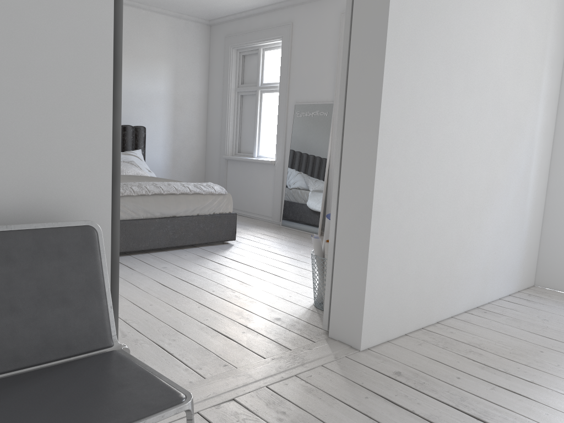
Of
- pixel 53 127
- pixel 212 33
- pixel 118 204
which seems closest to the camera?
pixel 53 127

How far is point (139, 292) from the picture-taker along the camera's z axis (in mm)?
3280

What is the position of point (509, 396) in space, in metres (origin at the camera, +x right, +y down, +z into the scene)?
(1.00, 0.82, 2.16)

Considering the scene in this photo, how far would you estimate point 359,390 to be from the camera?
2.13 meters

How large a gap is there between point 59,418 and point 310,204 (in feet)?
16.1

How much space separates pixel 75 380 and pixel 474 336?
7.70ft

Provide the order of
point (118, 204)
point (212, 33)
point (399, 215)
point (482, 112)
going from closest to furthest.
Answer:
point (118, 204), point (399, 215), point (482, 112), point (212, 33)

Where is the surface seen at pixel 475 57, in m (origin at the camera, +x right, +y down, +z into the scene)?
(1.15, -0.91, 2.91)

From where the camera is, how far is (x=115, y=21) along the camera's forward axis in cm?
153

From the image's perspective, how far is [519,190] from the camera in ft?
11.8

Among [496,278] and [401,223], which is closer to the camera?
[401,223]

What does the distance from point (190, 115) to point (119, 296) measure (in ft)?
15.2

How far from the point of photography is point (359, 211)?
2.50m

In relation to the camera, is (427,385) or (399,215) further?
(399,215)

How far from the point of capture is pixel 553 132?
389cm

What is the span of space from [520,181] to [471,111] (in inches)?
37.5

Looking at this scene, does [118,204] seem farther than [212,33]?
No

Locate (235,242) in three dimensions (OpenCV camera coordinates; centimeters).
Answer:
(-49, 34, 510)

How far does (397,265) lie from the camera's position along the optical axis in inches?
105

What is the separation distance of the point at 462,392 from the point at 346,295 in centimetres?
72

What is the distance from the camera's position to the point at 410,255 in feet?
8.99

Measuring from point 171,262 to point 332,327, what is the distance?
188 cm

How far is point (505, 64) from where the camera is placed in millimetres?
3187
